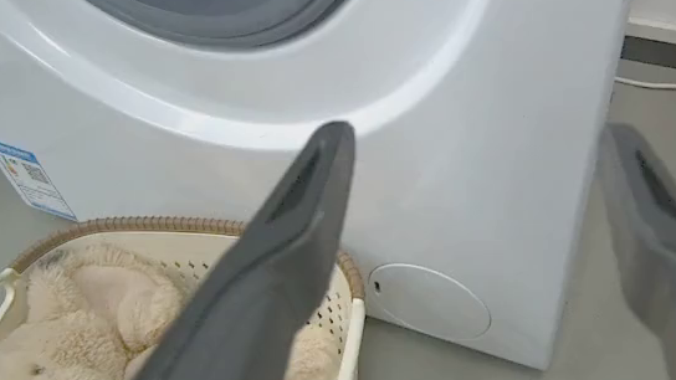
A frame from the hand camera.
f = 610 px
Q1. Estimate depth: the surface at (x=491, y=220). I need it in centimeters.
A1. Roughly 42.6 cm from the viewpoint.

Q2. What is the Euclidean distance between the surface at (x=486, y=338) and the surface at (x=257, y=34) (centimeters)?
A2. That's roughly 33.1 cm.

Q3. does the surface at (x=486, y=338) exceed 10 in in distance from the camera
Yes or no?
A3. Yes.

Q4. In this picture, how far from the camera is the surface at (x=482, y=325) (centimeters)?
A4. Somewhere near 53.8 cm.

